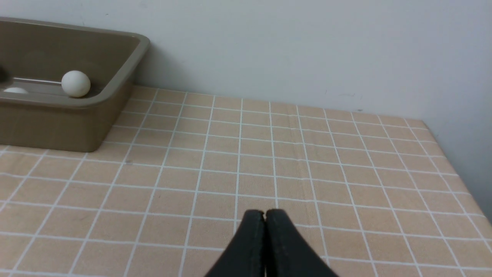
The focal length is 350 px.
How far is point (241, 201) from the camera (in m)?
0.40
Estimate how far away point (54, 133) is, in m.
0.41
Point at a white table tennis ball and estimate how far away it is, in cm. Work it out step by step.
Pixel: (75, 82)
Edges: (66, 93), (85, 74)
Span in the image = √((85 − 66)² + (93 − 74)²) = 27 px
Actual span ≈ 3.9 cm
Distance from the camera = focal length × actual span ÷ span in the image = 350 × 3.9 ÷ 27 = 50.6 cm
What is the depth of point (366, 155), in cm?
50.3
